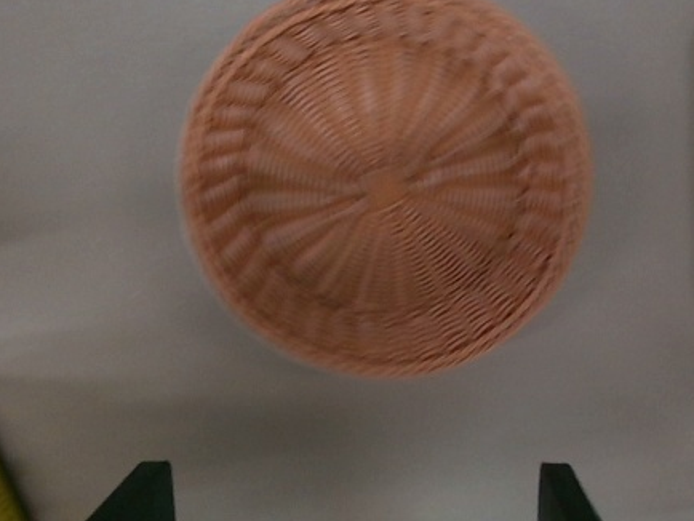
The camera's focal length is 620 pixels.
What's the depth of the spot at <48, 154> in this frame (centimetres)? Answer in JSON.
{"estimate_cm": 50.3}
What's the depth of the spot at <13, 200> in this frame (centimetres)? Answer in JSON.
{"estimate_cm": 51.8}
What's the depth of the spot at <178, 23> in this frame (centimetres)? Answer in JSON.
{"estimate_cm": 46.5}
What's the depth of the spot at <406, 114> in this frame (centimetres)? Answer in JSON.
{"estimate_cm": 46.6}
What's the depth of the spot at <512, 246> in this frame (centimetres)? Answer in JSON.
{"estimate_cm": 48.9}
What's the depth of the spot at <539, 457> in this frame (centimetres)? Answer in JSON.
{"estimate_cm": 57.8}
